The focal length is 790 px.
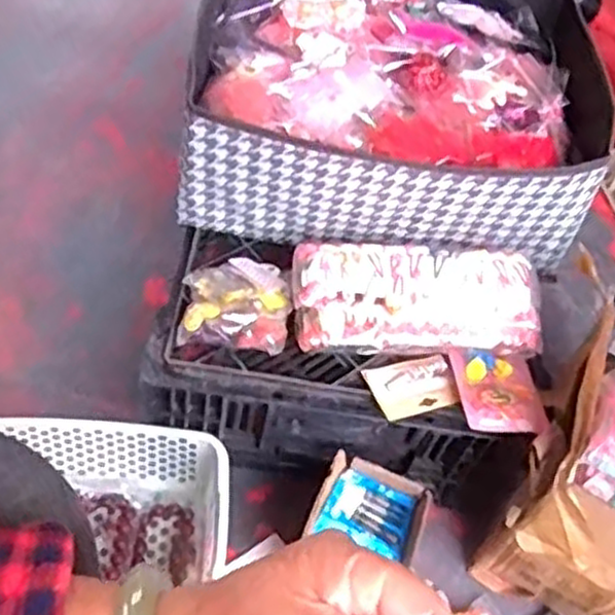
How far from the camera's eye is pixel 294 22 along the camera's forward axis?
30.56 inches

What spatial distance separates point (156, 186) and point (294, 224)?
442mm

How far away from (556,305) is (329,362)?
1.576 feet

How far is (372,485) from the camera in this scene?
30.36 inches

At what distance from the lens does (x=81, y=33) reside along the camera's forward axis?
1312mm

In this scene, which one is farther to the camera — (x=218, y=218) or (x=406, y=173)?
(x=218, y=218)

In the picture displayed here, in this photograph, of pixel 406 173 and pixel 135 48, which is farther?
pixel 135 48

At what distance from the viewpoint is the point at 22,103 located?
1220mm

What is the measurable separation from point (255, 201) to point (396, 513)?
33.2cm

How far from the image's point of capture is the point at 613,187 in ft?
3.945

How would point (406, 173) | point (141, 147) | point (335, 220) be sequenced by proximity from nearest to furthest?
point (406, 173)
point (335, 220)
point (141, 147)

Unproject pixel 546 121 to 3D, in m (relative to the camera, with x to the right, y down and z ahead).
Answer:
(0.244, -0.190, 0.791)

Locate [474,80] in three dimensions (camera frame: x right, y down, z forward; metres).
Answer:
(0.167, -0.227, 0.778)

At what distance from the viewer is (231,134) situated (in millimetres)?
681

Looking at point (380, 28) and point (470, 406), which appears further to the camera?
point (380, 28)

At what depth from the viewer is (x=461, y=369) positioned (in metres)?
0.753

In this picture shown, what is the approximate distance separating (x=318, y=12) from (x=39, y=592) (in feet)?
2.118

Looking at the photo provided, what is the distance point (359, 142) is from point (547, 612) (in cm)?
52.5

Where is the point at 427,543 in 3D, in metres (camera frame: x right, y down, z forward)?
(0.132, 0.259, 0.865)

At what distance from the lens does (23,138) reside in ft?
3.886

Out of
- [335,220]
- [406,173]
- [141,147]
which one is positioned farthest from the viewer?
[141,147]

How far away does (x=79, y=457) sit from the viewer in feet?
2.671

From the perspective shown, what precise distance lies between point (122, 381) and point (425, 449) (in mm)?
376
